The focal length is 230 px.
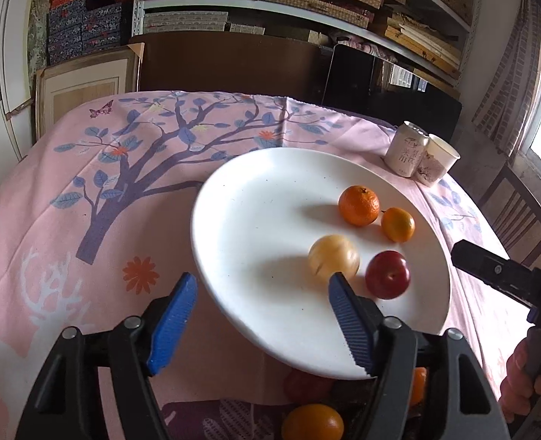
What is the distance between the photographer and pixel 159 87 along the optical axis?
0.859 m

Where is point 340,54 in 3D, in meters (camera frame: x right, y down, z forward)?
(0.320, -0.737, 0.820)

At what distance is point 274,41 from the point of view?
820 mm

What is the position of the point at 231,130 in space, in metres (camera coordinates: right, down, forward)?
(-0.062, -0.145, 0.354)

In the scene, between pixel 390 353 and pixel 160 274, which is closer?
pixel 390 353

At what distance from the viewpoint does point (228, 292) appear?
142 millimetres

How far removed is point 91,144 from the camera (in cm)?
26.6

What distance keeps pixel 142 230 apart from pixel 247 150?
0.189 m

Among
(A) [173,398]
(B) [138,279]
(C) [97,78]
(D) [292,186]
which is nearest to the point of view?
(A) [173,398]

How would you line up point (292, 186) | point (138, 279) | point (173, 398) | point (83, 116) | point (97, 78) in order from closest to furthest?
point (173, 398) → point (138, 279) → point (292, 186) → point (83, 116) → point (97, 78)

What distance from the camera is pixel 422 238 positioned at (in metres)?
0.230

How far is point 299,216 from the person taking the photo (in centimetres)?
23.7

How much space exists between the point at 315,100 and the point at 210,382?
46.06 inches

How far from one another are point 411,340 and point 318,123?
0.443 m

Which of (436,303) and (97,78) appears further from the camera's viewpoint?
(97,78)

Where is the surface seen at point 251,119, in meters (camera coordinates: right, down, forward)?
(-0.033, -0.179, 0.387)

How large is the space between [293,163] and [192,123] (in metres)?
0.198

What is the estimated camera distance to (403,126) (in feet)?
1.103

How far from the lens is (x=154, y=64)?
78.3 centimetres

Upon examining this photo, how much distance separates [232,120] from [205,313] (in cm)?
33.0

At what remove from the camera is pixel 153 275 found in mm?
166

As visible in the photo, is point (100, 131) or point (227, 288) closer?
point (227, 288)

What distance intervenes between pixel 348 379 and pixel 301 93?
1.138m
